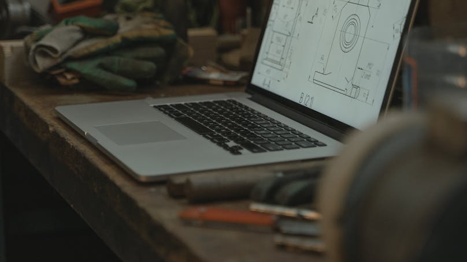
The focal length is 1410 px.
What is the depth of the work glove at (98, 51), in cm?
185.5
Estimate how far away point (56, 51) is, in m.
1.849
